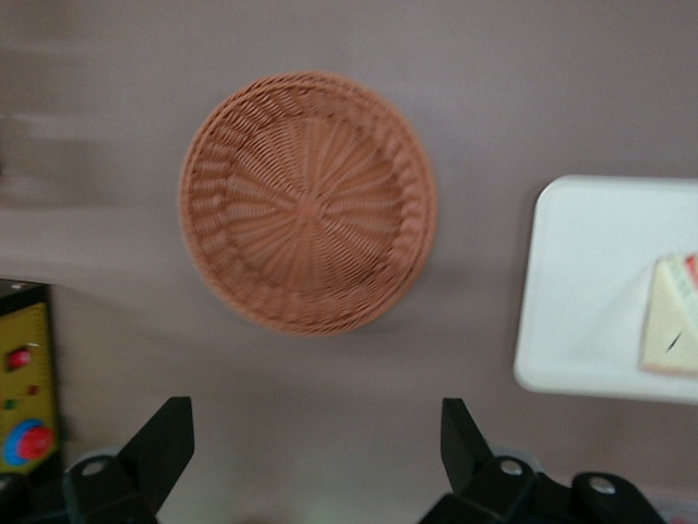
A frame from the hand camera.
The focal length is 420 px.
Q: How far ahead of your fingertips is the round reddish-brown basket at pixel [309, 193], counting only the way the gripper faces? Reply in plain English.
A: Depth-wise, along the approach, the round reddish-brown basket lies in front of the fingers by 0.362 meters.
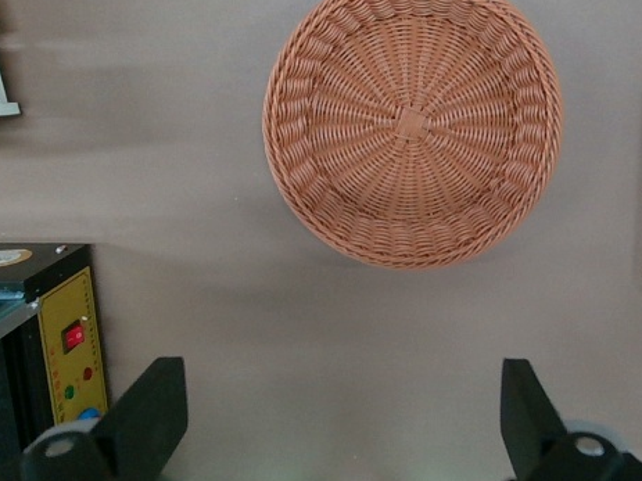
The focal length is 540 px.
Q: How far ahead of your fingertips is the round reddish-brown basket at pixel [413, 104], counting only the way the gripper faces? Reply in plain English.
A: Depth-wise, along the approach, the round reddish-brown basket lies in front of the fingers by 0.418 meters.
